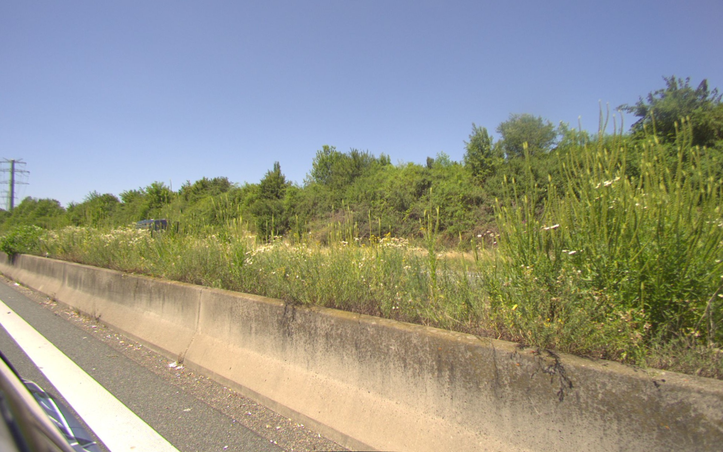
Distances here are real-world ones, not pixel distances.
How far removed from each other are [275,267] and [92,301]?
4.18 m

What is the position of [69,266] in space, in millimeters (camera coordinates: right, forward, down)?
(-6135, 8037, 863)

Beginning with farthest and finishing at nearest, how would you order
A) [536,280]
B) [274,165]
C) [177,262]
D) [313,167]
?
[313,167]
[274,165]
[536,280]
[177,262]

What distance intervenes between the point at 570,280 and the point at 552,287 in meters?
4.30

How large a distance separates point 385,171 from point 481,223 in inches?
586

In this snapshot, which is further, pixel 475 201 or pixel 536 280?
pixel 475 201

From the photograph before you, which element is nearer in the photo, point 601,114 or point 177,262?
point 601,114

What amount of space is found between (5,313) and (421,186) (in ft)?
87.5

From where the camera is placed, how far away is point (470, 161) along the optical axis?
3031cm

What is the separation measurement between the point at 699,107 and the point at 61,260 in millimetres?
11484

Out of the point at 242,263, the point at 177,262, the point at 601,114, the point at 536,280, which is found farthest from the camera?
the point at 536,280

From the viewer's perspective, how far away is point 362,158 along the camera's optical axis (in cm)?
3917

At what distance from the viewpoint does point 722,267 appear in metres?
1.95

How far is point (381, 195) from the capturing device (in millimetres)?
33063

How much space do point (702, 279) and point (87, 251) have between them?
354 inches

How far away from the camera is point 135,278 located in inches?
218

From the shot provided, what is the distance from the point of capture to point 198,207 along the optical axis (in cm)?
5601

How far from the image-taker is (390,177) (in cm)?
3326

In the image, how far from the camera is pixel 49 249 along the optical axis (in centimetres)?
1112

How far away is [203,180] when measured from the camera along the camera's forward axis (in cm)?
6014

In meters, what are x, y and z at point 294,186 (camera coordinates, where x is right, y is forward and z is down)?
(-6.97, 42.59, -4.21)

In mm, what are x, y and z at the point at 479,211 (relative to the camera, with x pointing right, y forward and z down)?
(8735, 26506, -934)

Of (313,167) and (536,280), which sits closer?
(536,280)
